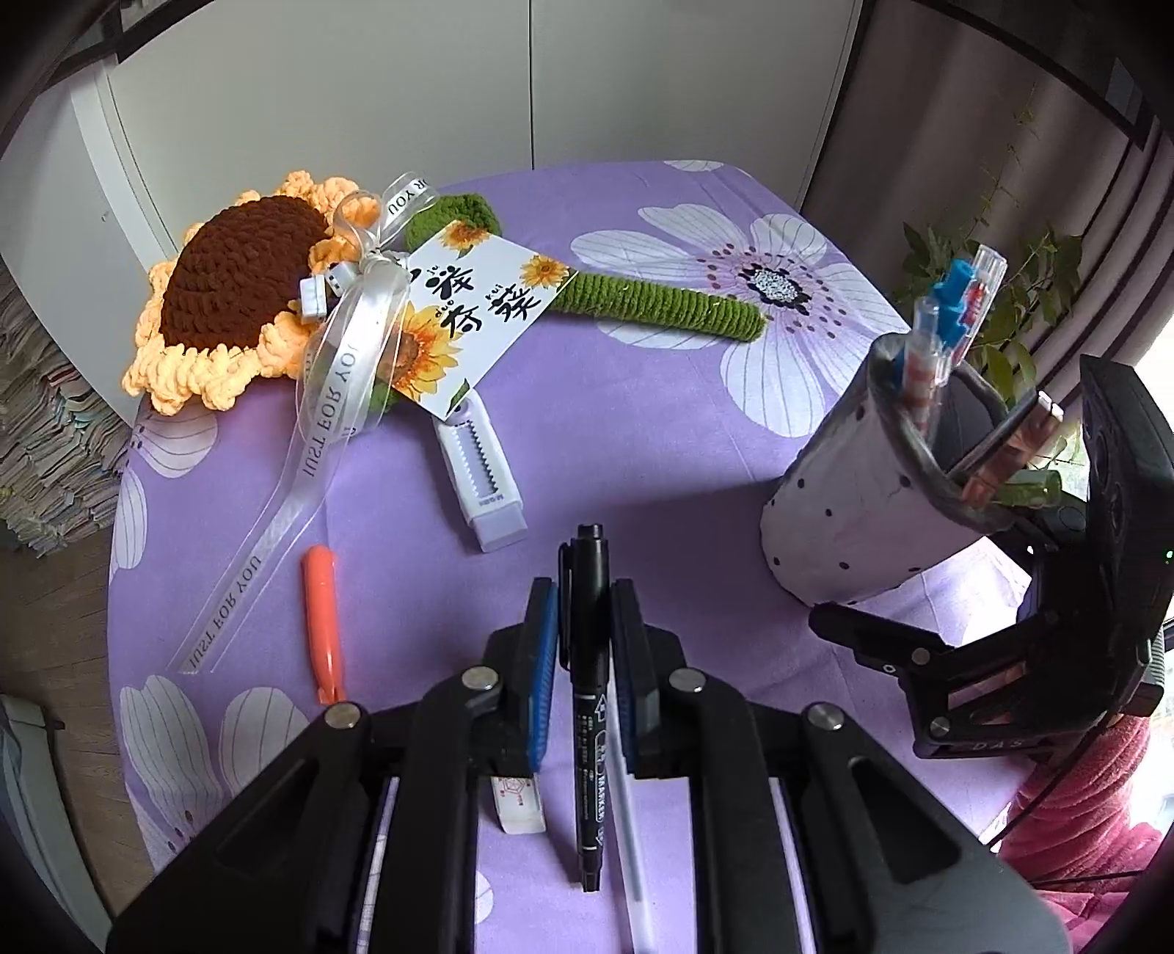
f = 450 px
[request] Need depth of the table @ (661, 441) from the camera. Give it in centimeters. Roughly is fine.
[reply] 21 centimeters
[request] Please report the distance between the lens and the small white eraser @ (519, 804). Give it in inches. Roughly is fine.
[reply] 5 inches
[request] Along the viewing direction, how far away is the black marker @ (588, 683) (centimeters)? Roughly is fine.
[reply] 11 centimeters
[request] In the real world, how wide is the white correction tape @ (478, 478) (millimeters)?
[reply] 25 millimeters
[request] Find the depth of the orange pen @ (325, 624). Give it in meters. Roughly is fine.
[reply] 0.15 meters
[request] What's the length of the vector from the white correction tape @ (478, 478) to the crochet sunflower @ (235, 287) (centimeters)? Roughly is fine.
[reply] 18 centimeters
